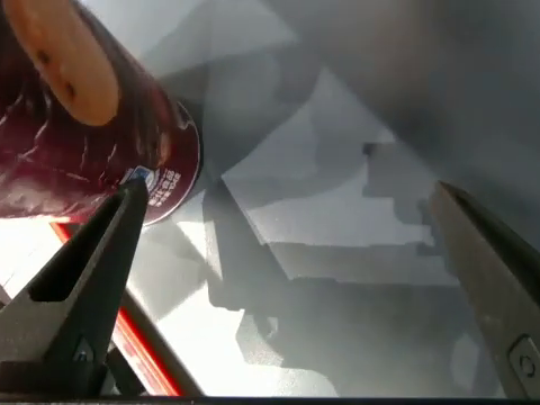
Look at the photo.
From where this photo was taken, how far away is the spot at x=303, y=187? about 17.6 cm
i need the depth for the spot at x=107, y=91 about 10.1 cm
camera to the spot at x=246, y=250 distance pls about 17.5 cm
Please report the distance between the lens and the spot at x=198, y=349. about 17.2 cm
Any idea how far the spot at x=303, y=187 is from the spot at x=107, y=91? about 9.9 cm
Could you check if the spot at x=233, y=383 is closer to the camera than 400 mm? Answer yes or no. yes
